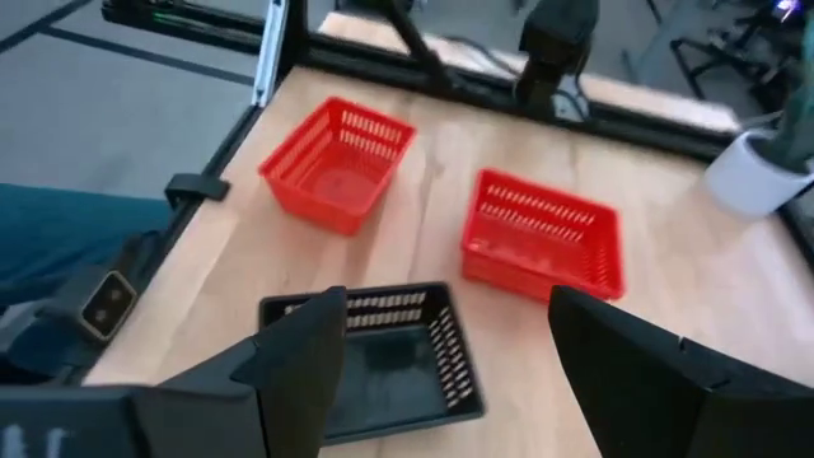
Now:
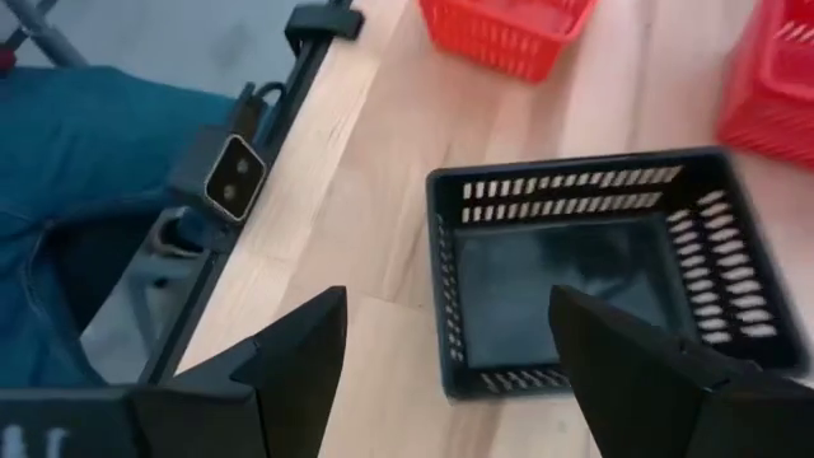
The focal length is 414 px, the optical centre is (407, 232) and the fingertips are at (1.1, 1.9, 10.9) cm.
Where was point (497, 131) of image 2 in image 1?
[322, 268]
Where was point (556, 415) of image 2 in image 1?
out of view
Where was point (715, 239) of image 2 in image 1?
[447, 338]
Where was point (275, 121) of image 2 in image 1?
[149, 258]
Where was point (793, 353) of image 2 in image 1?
[476, 403]
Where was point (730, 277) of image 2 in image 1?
[454, 361]
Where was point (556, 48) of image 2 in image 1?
[357, 218]
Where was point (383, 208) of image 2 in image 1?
[232, 325]
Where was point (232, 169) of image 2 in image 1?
[106, 297]
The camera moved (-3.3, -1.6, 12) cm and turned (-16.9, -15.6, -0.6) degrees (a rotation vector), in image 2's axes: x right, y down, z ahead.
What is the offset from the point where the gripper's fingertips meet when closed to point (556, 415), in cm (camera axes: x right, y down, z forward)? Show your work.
Match in image 1: out of view, so can't triangulate
Depth ≈ 21.4 cm
Right of the camera = (x - centre x) · depth / focal length = (556 - 407) · 21.4 / 414 = 7.7 cm
Down from the camera = (y - centre y) · depth / focal length = (415 - 232) · 21.4 / 414 = 9.5 cm
From the fingertips = (right, down, depth) - fingertips = (7.7, 9.5, 21.4) - (1.1, 1.9, 10.9) = (6.6, 7.6, 10.5) cm
If I closed now, would that point be between the fingertips? no
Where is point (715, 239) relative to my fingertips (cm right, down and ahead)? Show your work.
Match in image 1: (447, 338)
Lens distortion: small
Without the rotation = (447, 338) rotated by (16.9, 15.6, 0.6) degrees = (564, 217)
Shift in x = 564 - 715 = -151 px
Pixels from centre = 564 - 407 = 157 px
Depth = (focal length · move right - pixels from centre · move ahead) / shift = (414 · (-3.3) - 157 · 12) / (-151) = (-1366.2 - 1884) / (-151) = -3250.2 / (-151) = 21.5 cm
Right of the camera ≈ 16.2 cm
Down from the camera ≈ 0.4 cm
From the fingertips = (right, down, depth) - fingertips = (16.2, 0.4, 21.5) - (1.1, 1.9, 10.9) = (15.1, -1.5, 10.6) cm
If I closed now, would that point be between the fingertips? no
